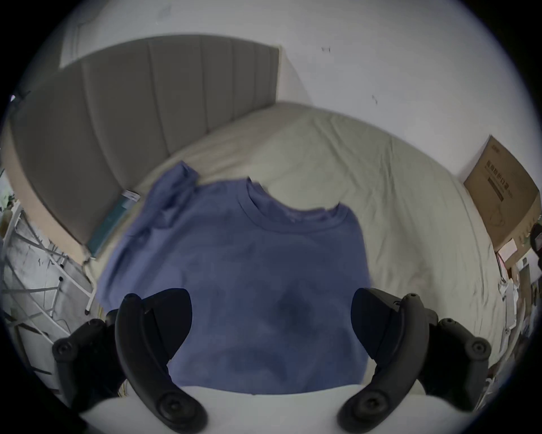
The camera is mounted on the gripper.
Relative to the camera, point (369, 137) sits at a depth of twenty-two inches.
Relative to the camera, point (302, 323) sits at a depth of six inches.
Relative to the camera, point (142, 284) sits at a depth of six inches.
